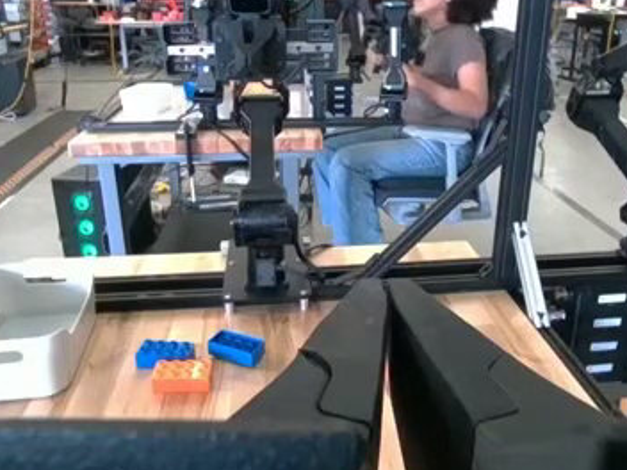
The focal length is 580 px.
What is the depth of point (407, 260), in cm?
93.1
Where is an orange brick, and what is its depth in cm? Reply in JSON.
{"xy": [180, 374], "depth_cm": 65.1}
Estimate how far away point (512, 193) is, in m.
0.81
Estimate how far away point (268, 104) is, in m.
0.80
